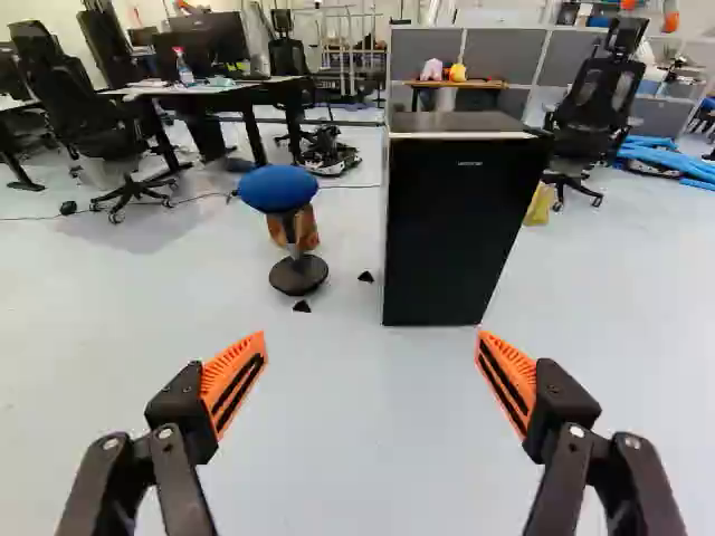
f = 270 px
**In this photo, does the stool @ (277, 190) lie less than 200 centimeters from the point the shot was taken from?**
yep

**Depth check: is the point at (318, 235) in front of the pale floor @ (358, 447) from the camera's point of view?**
nope

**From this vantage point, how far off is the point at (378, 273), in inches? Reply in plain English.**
The depth of the point at (378, 273) is 59.9 inches.

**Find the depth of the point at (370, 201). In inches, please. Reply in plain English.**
Measured from the camera, the point at (370, 201) is 87.3 inches away.

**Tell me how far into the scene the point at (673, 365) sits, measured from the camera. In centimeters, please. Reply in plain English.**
The camera is separated from the point at (673, 365) by 106.4 centimeters.

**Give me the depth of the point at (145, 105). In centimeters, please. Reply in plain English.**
Measured from the camera, the point at (145, 105) is 194.2 centimeters away.

